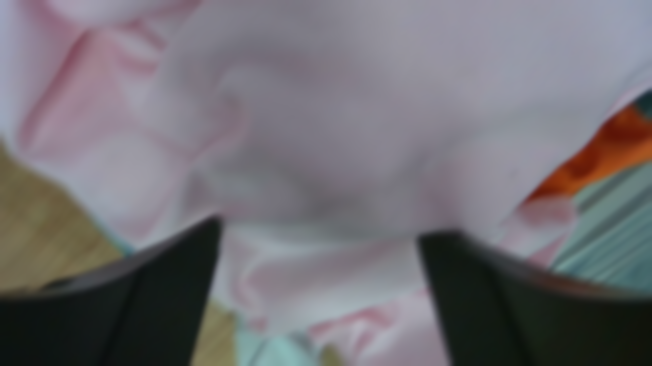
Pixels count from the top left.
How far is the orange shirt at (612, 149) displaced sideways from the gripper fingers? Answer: Right: 0.161 metres.
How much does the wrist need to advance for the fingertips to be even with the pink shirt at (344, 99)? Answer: About 0.007 metres.
